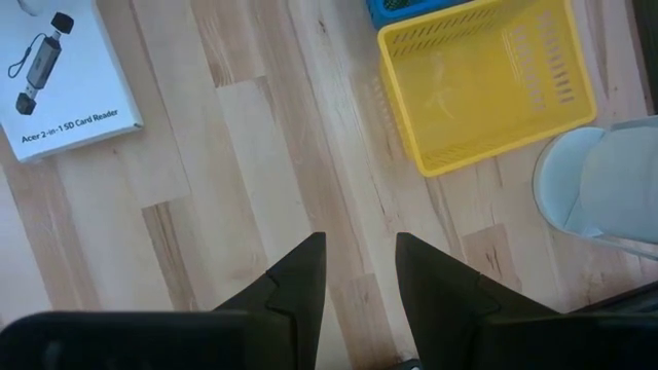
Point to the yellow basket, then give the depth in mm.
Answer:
(482,83), 308 mm

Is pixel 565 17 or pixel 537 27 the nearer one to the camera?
pixel 565 17

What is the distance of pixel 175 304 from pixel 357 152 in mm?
205

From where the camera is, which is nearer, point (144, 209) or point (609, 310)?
point (144, 209)

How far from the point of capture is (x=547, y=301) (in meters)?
0.326

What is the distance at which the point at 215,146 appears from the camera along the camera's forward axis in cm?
28.3

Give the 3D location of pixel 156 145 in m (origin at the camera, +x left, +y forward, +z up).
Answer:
(0.145, 0.278, 0.036)

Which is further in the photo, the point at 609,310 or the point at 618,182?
the point at 609,310

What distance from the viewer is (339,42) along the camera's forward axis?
0.292 m

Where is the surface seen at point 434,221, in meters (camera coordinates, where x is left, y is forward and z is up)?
(-0.096, 0.309, -0.031)

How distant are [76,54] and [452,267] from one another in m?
0.288

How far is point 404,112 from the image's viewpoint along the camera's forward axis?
0.790 feet

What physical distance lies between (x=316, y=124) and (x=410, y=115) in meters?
0.086

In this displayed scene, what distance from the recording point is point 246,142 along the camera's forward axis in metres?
0.286

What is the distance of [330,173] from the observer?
29.6cm

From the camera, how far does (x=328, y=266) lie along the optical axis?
298 mm

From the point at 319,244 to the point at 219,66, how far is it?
23.9 centimetres

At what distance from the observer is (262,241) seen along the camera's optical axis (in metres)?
0.291
